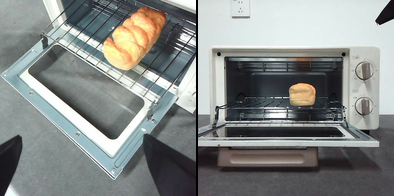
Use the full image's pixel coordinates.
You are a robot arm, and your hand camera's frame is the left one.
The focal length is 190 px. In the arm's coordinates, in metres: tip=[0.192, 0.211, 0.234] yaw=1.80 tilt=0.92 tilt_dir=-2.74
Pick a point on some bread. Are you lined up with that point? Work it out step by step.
Bread: pixel (133, 35)
Spot straight below the gripper: (110, 180)
Offset right in the image ≈ 0.053 m
Offset up in the image ≈ 0.167 m
Image right, in the arm's axes = (cos(yaw), sin(yaw)) = (cos(1.80), sin(1.80)) = (-0.227, 0.974)
Image up, in the arm's axes = (-sin(yaw), cos(yaw)) = (-0.974, -0.227)
Move = offset right · image right + offset up · image up = 0.053 · (-0.227, 0.974) + 0.167 · (-0.974, -0.227) = (-0.175, 0.014) m
Goal = tip + move = (0.192, 0.211) + (-0.175, 0.014) = (0.017, 0.225) m
Distance to move = √((-0.175)² + 0.014²) = 0.176 m
Lined up (within 0.02 m)? 0.176 ≥ 0.02, so no
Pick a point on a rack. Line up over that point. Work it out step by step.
Rack: pixel (103, 24)
Spot straight below the gripper: (110, 180)
Offset right in the image ≈ 0.009 m (measured parallel to the ground, though from here the point appears left of the landing spot)
Offset up in the image ≈ 0.323 m
Image right, in the arm's axes = (cos(yaw), sin(yaw)) = (cos(1.80), sin(1.80)) = (-0.227, 0.974)
Image up, in the arm's axes = (-sin(yaw), cos(yaw)) = (-0.974, -0.227)
Move = offset right · image right + offset up · image up = 0.009 · (-0.227, 0.974) + 0.323 · (-0.974, -0.227) = (-0.317, -0.065) m
Goal = tip + move = (0.192, 0.211) + (-0.317, -0.065) = (-0.125, 0.146) m
Distance to move = √((-0.317)² + (-0.065)²) = 0.324 m
Lined up already (within 0.02 m)? 0.324 ≥ 0.02, so no
